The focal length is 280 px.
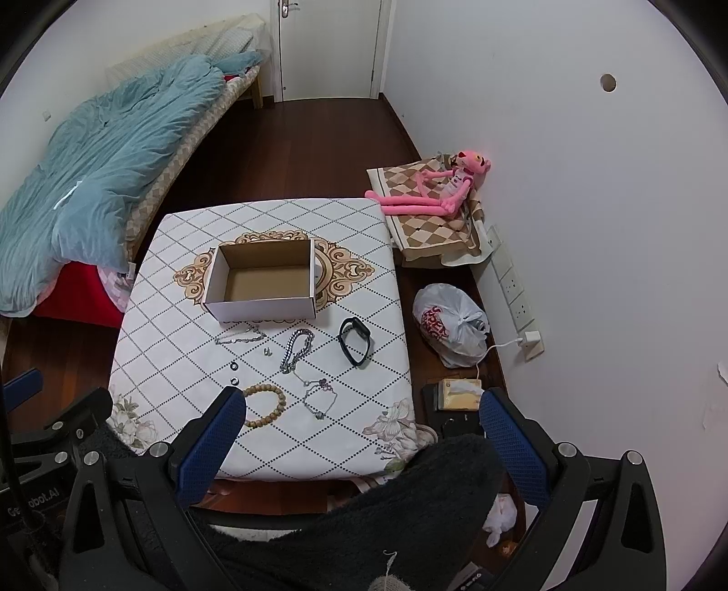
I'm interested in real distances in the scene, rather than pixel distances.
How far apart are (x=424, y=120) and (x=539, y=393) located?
4.649 feet

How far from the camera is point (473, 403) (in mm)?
772

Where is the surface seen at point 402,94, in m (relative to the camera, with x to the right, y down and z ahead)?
(0.281, -1.489, 1.514)

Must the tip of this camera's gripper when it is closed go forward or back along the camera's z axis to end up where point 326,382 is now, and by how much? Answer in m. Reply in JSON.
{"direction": "forward", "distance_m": 0.295}

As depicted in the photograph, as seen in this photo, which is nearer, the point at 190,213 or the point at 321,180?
the point at 190,213

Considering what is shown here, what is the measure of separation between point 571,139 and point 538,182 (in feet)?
0.559

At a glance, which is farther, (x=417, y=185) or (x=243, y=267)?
(x=417, y=185)

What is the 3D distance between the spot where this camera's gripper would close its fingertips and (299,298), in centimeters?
30.3

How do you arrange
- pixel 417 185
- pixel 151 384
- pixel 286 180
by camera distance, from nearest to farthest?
pixel 151 384 < pixel 417 185 < pixel 286 180

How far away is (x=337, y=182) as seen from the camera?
4.465 ft

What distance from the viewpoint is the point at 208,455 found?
0.073 metres

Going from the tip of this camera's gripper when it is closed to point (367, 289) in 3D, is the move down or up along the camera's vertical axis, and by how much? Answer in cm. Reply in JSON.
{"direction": "up", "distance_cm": 7.3}

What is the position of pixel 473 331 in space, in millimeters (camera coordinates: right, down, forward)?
(341, 67, 811)

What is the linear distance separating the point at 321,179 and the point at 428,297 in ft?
2.973

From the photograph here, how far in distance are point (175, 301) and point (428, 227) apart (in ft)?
2.589

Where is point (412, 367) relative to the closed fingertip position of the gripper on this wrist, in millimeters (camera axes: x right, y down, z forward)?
(165, 154, 772)

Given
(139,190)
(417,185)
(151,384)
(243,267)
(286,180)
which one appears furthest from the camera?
(286,180)

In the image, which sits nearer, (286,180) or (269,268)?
(269,268)

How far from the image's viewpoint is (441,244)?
34.45 inches

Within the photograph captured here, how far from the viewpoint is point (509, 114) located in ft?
1.977

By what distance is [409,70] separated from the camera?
128.7cm

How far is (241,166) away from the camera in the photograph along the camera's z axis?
1.404m

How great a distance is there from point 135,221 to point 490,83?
1.197m

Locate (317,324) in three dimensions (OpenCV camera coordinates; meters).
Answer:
(-0.075, 0.026, 0.470)

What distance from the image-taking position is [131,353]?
1.321 ft

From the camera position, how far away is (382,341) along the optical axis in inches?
18.31

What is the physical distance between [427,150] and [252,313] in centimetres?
132.4
